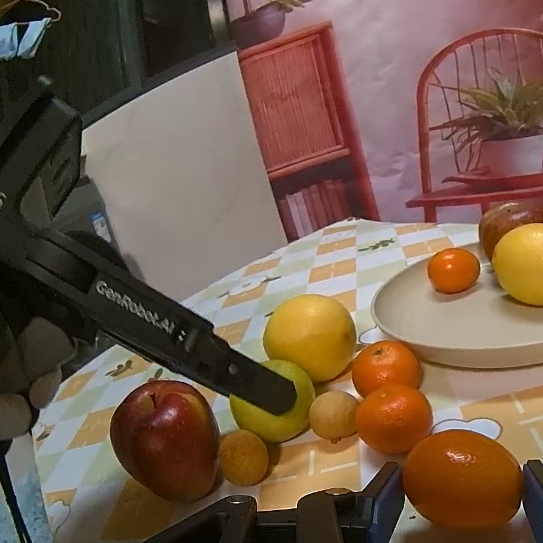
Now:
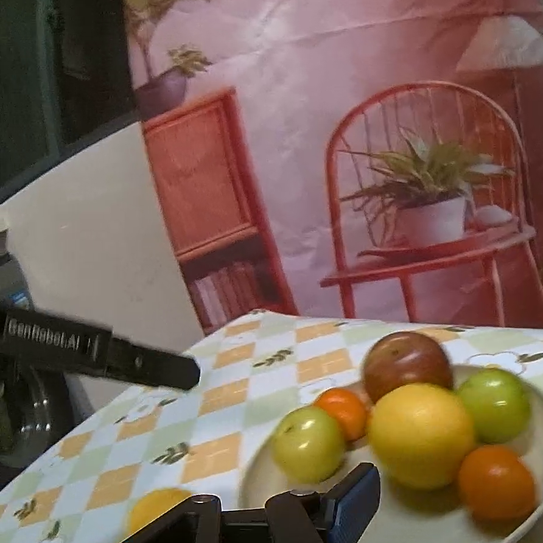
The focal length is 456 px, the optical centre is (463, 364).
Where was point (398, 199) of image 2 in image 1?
[483, 131]
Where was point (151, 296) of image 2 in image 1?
[233, 216]
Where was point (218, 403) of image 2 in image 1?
[327, 275]
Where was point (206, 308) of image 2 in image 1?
[294, 222]
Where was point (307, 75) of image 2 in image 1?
[401, 15]
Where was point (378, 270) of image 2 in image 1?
[461, 196]
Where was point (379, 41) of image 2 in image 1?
out of view
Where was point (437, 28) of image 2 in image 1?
out of view
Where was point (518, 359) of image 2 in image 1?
out of view
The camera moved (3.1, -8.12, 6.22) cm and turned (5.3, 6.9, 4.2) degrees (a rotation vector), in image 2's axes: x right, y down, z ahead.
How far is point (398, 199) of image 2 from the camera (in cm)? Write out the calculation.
Match in image 1: (483, 131)
Lens distortion: too large to triangulate
Depth by eye ≈ 85.2 cm
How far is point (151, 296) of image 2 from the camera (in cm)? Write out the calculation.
Match in image 1: (233, 216)
Lens distortion: too large to triangulate
Depth by eye ≈ 103.0 cm
